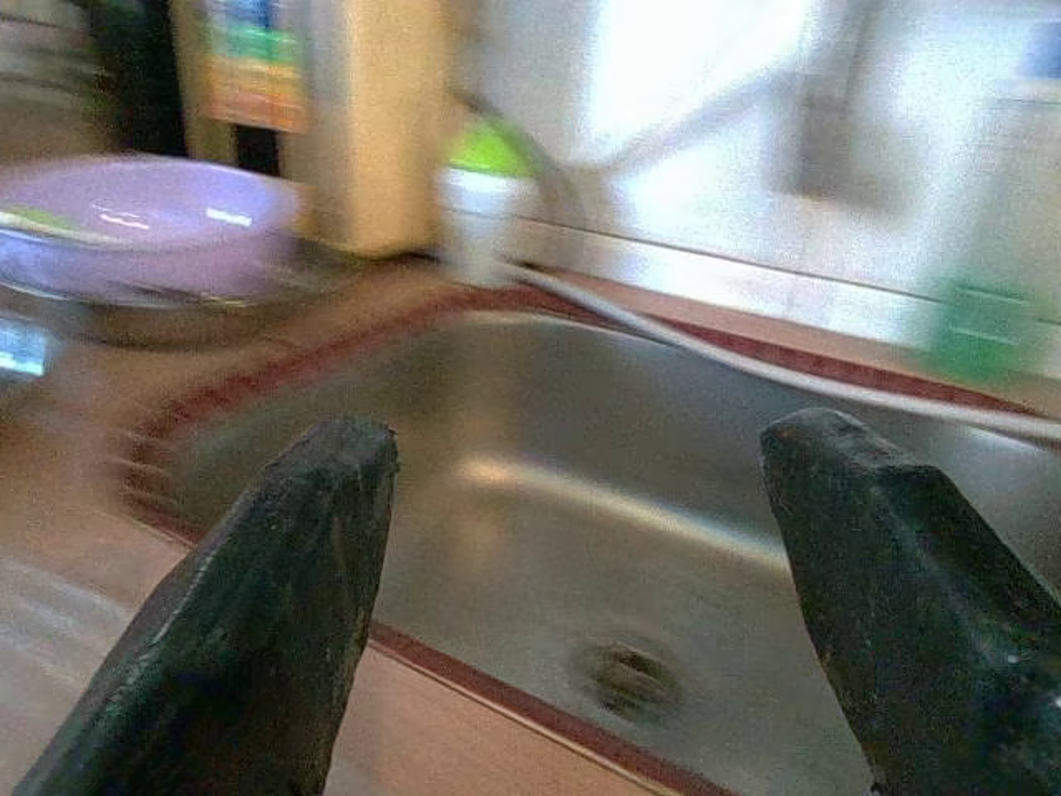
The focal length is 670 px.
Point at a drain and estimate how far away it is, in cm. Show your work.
Location: (627, 680)
Edge pixels: (575, 655), (676, 706)
Apparent size = sqrt((676 - 575)^2 + (706 - 655)^2) = 113 px
Physical size: about 6.3 cm
Distance = focal length * physical size / apparent size = 670 * 6.3 / 113 = 37.4 cm
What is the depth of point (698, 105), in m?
0.483
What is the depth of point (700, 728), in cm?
36.0
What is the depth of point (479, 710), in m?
0.164
